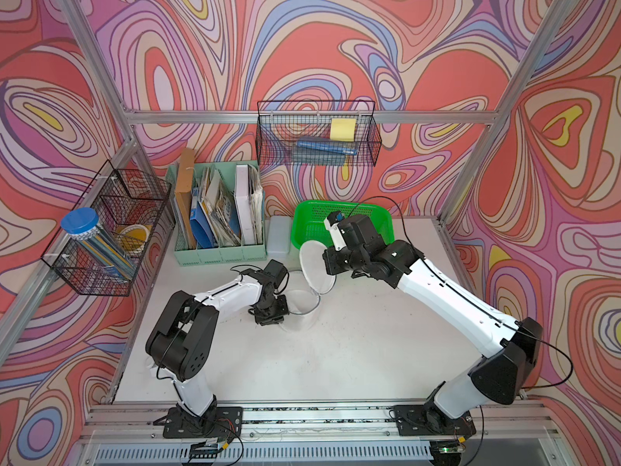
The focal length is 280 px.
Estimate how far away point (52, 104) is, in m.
0.66
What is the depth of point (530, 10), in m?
0.72
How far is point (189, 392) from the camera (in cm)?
56.1
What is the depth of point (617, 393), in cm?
59.2
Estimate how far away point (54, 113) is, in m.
0.66
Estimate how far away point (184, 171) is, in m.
0.90
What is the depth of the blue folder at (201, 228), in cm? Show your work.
Endpoints: (193, 207), (209, 248)
Real size ≈ 16.0 cm
Size in the image = √((209 − 193)² + (248 − 207)²) = 44 px
Distance from the camera = focal length × real size / size in the image = 280 × 16.0 / 44 = 101.8 cm
